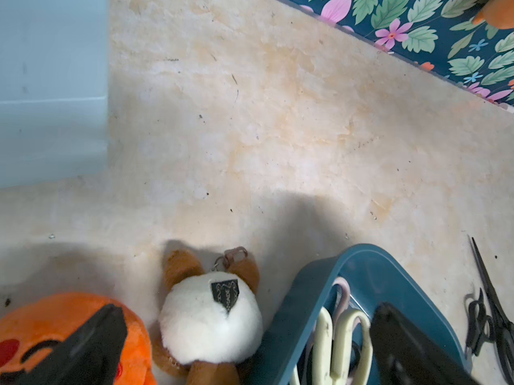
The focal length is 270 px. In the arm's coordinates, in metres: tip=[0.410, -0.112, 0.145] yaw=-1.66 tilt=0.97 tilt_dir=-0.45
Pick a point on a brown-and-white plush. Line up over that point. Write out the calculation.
Brown-and-white plush: pixel (210, 320)
Spot straight below the gripper: (184, 305)
Offset right in the picture ~ 0.016 m
Offset up in the picture ~ -0.008 m
Picture right, in the arm's axes = (cos(yaw), sin(yaw)) = (cos(-1.66), sin(-1.66)) = (-0.089, -0.996)
Picture up, in the arm's axes = (-sin(yaw), cos(yaw)) = (0.996, -0.089)
Move = offset right * picture right + offset up * picture up = 0.016 * (-0.089, -0.996) + (-0.008) * (0.996, -0.089) = (-0.009, -0.015) m
Goal = tip + move = (0.410, -0.112) + (-0.009, -0.015) = (0.401, -0.127) m
Distance to move = sqrt((-0.009)**2 + (-0.015)**2) = 0.017 m
Lined up to begin with (within 0.02 m)? 0.017 < 0.02, so yes
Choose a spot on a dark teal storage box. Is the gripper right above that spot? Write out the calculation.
Dark teal storage box: pixel (379, 281)
Spot straight below the gripper: (184, 305)
Offset right in the picture ~ 0.171 m
Offset up in the picture ~ 0.014 m
Picture right, in the arm's axes = (cos(yaw), sin(yaw)) = (cos(-1.66), sin(-1.66)) = (-0.089, -0.996)
Picture up, in the arm's axes = (-sin(yaw), cos(yaw)) = (0.996, -0.089)
Move = offset right * picture right + offset up * picture up = 0.171 * (-0.089, -0.996) + 0.014 * (0.996, -0.089) = (-0.001, -0.172) m
Goal = tip + move = (0.410, -0.112) + (-0.001, -0.172) = (0.409, -0.284) m
Distance to move = sqrt((-0.001)**2 + (-0.172)**2) = 0.172 m
Lined up (within 0.02 m)? 0.172 >= 0.02, so no
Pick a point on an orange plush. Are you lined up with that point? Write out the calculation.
Orange plush: pixel (15, 341)
Spot straight below the gripper: (184, 305)
Offset right in the picture ~ -0.080 m
Offset up in the picture ~ -0.012 m
Picture right, in the arm's axes = (cos(yaw), sin(yaw)) = (cos(-1.66), sin(-1.66)) = (-0.089, -0.996)
Picture up, in the arm's axes = (-sin(yaw), cos(yaw)) = (0.996, -0.089)
Move = offset right * picture right + offset up * picture up = -0.080 * (-0.089, -0.996) + (-0.012) * (0.996, -0.089) = (-0.005, 0.081) m
Goal = tip + move = (0.410, -0.112) + (-0.005, 0.081) = (0.405, -0.031) m
Distance to move = sqrt((-0.005)**2 + 0.081**2) = 0.081 m
Lined up (within 0.02 m)? 0.081 >= 0.02, so no
